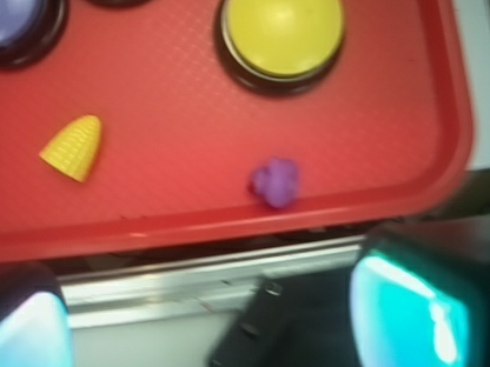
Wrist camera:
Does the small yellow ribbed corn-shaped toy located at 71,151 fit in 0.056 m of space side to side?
yes
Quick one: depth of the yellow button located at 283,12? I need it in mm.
I'd say 229 mm.
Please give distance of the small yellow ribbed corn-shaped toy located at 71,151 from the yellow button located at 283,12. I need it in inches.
That's roughly 6.1 in.
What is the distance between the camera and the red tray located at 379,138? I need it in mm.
It's roughly 260 mm from the lens.
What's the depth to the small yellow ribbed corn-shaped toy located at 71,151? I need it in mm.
Somewhere near 240 mm.
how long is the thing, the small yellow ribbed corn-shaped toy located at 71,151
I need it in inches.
Around 1.6 in, longest side.
